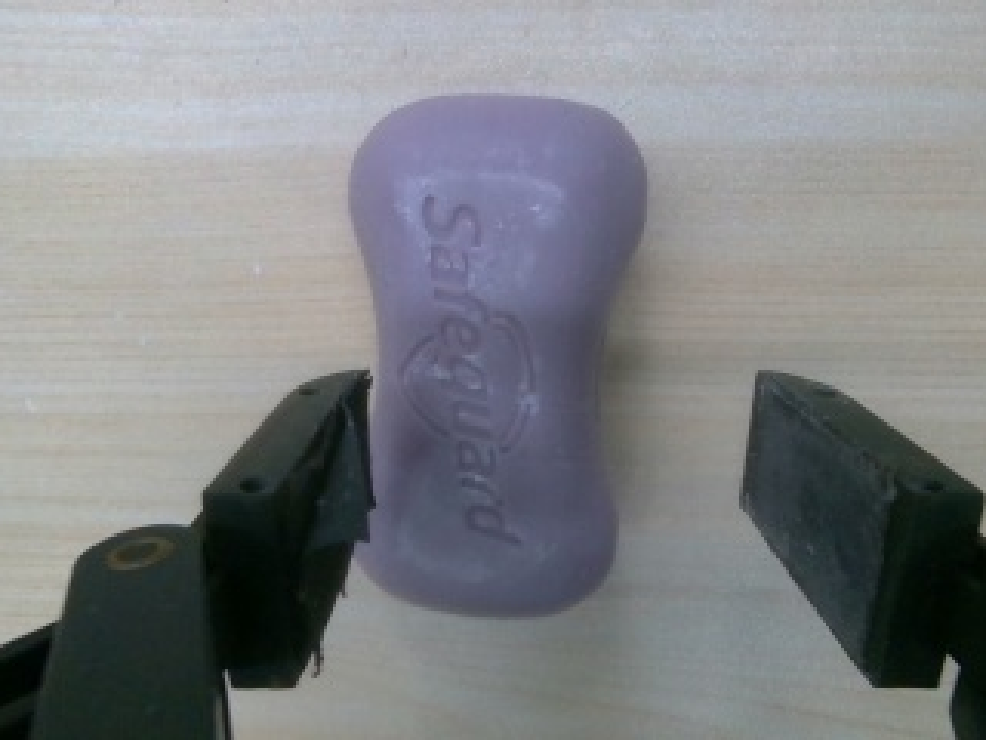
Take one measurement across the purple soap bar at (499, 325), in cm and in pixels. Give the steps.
Real size ≈ 8.8 cm
Opposite edges: (499, 97), (499, 612)
Size in the image = 612 - 97 = 515 px
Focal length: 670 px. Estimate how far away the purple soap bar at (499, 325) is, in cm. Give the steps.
Distance = focal length * real size / size in the image = 670 * 8.8 / 515 = 11.4 cm
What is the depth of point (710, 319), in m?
0.13
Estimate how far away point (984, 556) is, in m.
0.07
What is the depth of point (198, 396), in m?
0.15
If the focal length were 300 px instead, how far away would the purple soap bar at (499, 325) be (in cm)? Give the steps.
Distance = focal length * real size / size in the image = 300 * 8.8 / 515 = 5.1 cm
